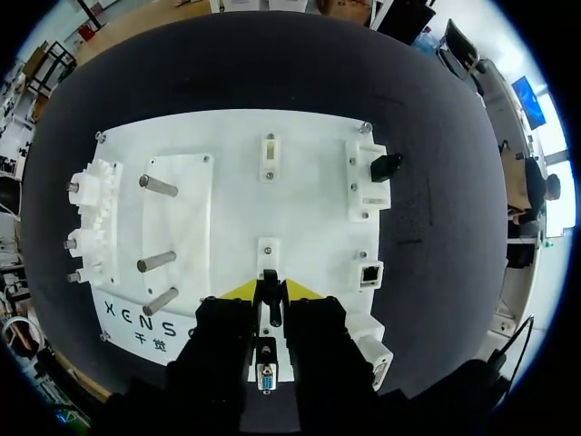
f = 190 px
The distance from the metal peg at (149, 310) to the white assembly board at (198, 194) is 90 millimeters.
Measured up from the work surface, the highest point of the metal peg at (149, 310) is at 58 millimeters.
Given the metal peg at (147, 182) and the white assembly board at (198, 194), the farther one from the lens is the white assembly board.
